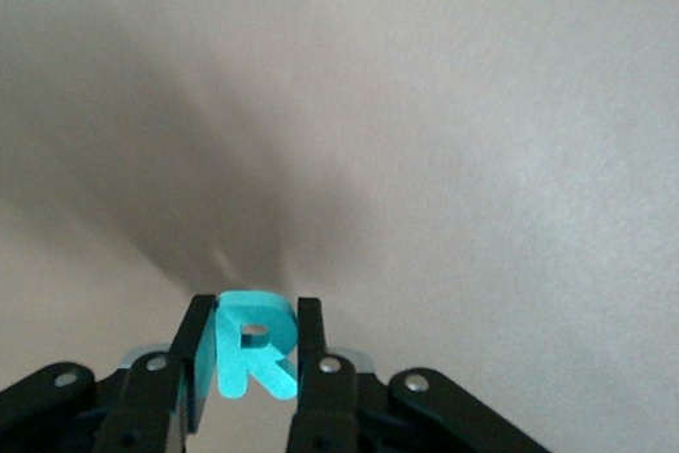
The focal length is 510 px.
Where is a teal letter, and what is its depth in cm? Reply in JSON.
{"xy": [255, 320], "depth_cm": 14.2}
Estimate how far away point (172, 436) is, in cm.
9.2
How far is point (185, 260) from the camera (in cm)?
17.8
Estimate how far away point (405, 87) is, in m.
0.157
